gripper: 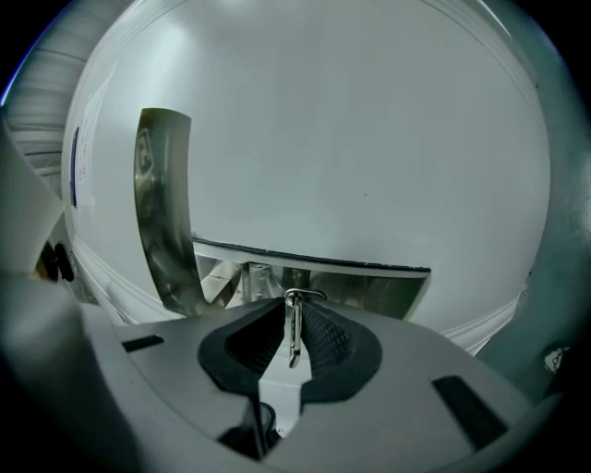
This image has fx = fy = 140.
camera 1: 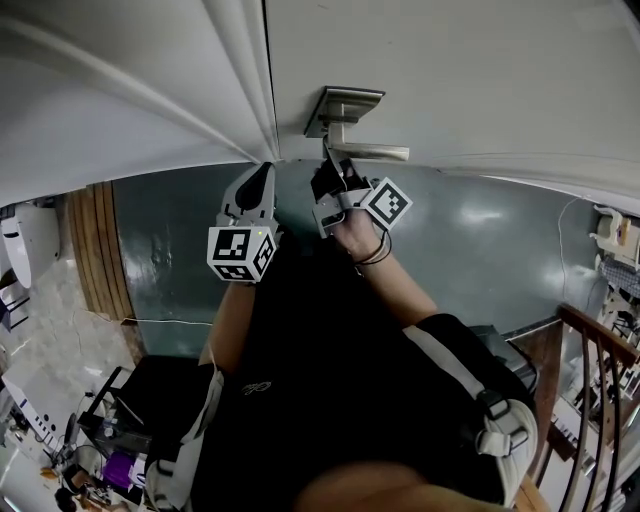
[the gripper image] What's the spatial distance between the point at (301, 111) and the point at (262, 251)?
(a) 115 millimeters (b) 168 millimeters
a

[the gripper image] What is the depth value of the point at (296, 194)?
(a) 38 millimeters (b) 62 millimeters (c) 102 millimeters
c

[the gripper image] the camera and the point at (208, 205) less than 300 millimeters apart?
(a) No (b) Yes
b

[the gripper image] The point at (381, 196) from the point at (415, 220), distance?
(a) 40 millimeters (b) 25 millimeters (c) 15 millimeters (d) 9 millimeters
a

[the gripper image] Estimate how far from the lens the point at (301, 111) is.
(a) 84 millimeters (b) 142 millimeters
a

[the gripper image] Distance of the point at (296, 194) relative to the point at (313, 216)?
21 millimeters.

